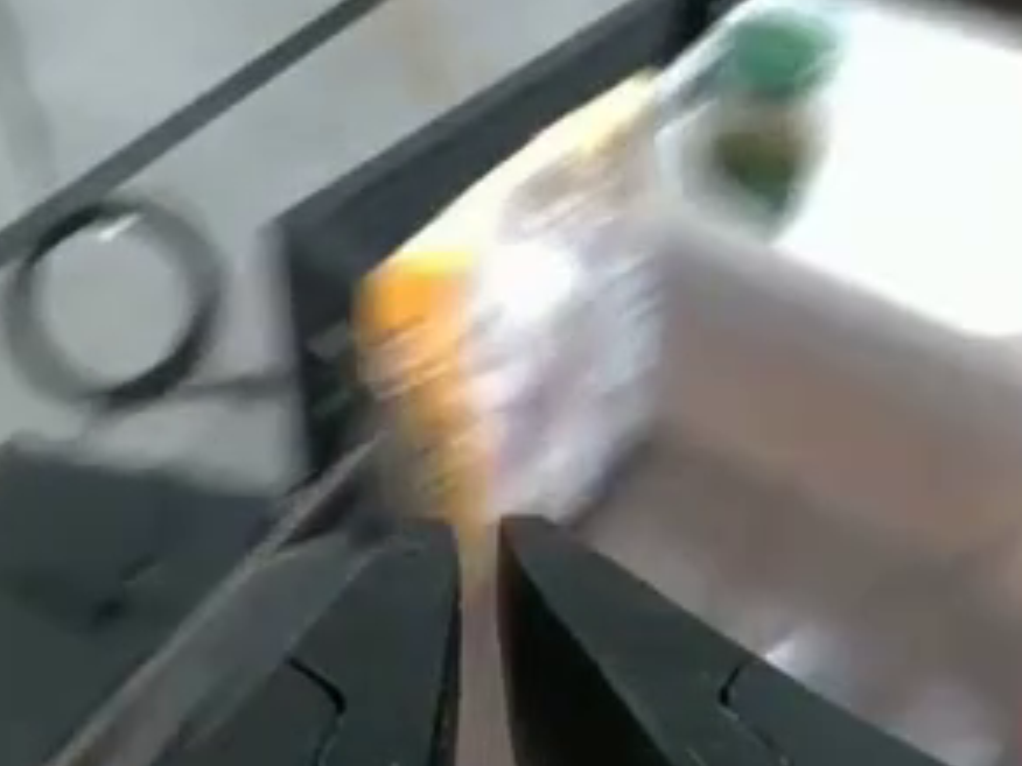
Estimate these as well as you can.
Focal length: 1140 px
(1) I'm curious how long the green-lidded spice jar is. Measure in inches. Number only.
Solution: 2.7
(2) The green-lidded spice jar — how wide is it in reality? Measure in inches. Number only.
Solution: 1.6
